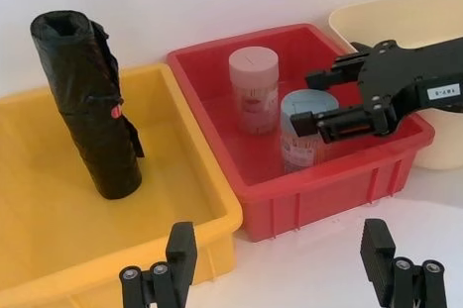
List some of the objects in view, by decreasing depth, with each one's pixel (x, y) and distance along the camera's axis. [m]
- jar with pink lid: [254, 70], 0.381 m
- jar with blue lid: [297, 153], 0.332 m
- red plastic bin: [361, 170], 0.307 m
- black plastic bag roll: [80, 69], 0.280 m

